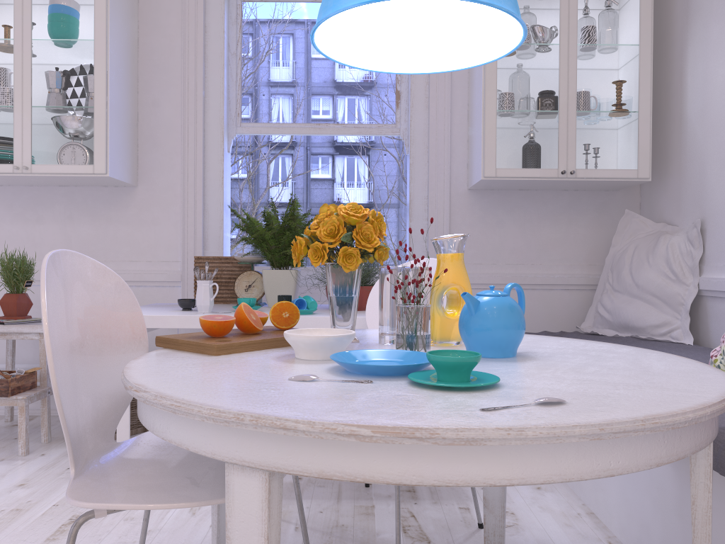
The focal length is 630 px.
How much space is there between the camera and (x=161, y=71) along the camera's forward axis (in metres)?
3.41

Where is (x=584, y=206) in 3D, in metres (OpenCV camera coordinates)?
(1.21, -0.36, 3.42)

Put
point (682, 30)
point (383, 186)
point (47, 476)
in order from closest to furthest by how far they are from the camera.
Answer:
1. point (47, 476)
2. point (682, 30)
3. point (383, 186)

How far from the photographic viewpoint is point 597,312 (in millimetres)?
3253

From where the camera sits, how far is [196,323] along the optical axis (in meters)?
2.41

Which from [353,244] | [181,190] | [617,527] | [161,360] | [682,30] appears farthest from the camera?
[181,190]

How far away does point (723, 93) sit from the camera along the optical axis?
8.68 feet

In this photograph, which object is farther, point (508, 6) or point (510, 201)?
point (510, 201)

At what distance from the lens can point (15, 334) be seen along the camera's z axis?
2856 millimetres

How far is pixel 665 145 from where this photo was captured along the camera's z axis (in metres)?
3.15

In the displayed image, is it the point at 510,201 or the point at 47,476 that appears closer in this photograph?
the point at 47,476

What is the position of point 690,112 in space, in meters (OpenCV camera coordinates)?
(1.52, -0.74, 2.91)

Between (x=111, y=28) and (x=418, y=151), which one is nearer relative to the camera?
(x=111, y=28)

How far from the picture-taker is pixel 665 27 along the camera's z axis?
316cm

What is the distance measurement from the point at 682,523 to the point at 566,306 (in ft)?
6.53

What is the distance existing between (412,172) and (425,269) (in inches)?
79.1

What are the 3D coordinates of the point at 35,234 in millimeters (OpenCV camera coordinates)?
(-1780, -202, 3413)

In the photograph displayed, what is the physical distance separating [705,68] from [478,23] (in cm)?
154

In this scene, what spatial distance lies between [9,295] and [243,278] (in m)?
1.08

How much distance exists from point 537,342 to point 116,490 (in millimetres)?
1003

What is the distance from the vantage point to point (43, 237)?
134 inches

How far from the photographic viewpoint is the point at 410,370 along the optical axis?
1.07 m

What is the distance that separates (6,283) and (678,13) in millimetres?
3426
